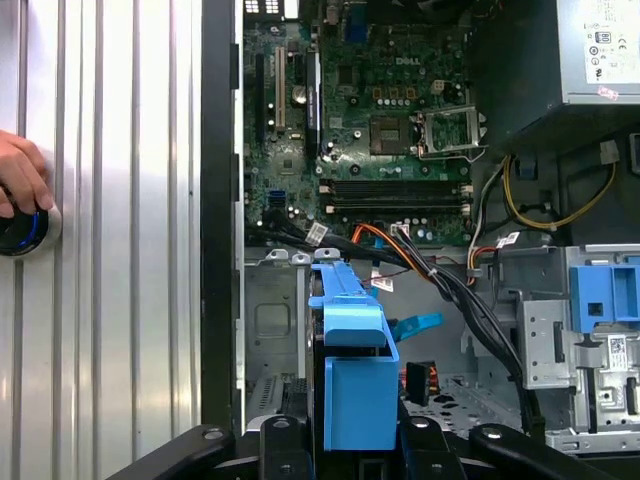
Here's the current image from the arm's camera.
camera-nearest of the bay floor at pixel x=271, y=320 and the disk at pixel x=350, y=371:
disk
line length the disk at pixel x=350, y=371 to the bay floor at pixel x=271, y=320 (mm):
319
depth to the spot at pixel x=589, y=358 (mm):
268
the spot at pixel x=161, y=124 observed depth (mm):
431
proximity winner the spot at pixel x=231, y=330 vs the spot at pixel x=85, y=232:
spot at pixel x=231, y=330
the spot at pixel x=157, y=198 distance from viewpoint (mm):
425
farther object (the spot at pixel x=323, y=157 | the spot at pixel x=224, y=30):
spot at pixel x=323, y=157
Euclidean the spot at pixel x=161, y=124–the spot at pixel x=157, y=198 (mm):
82
